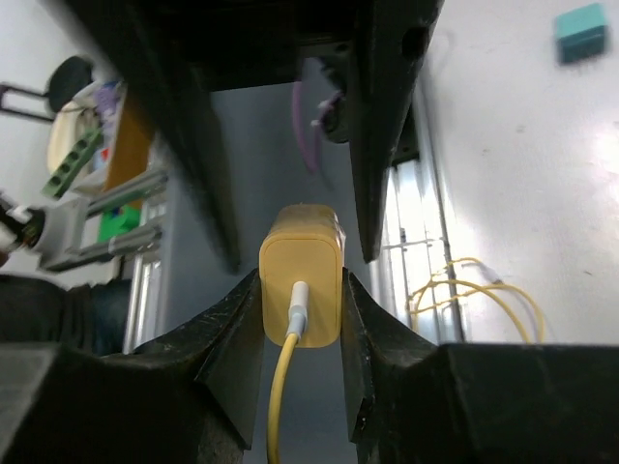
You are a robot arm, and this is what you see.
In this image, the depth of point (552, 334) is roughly 0.34 m.
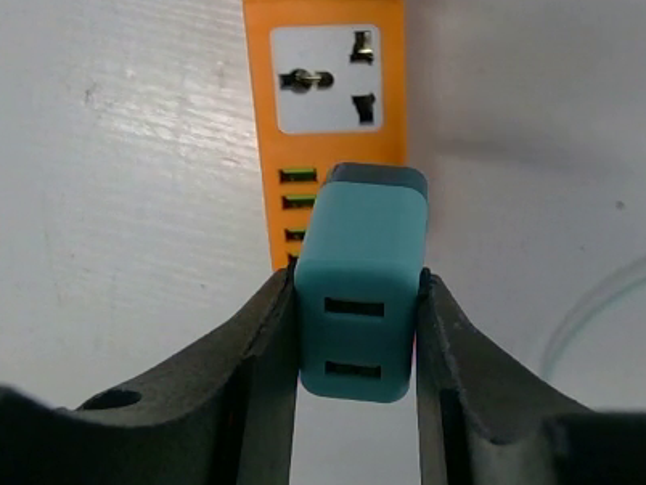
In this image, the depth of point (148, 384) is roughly 0.09 m.
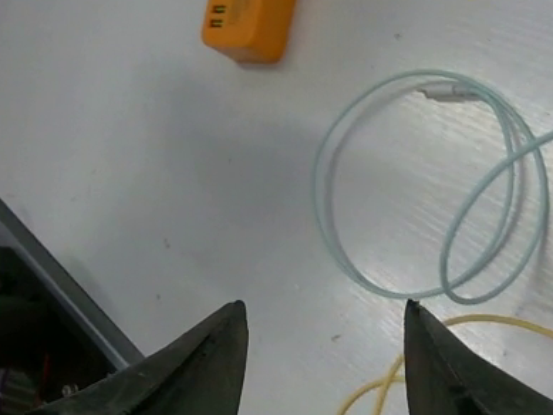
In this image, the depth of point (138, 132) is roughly 0.47 m.
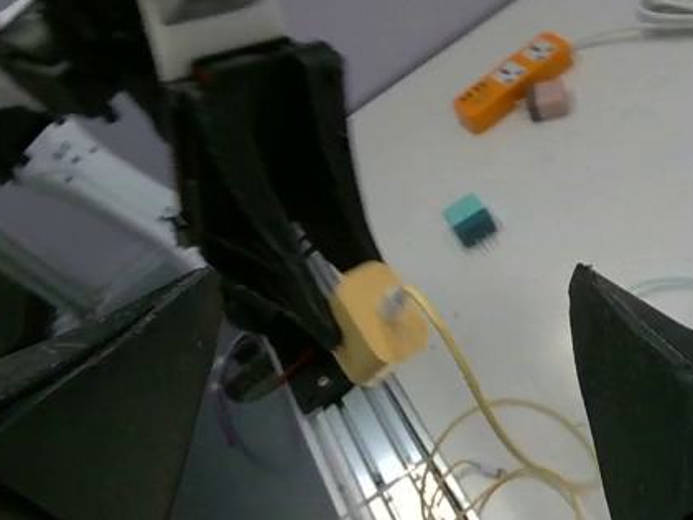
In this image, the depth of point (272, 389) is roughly 0.69 m.
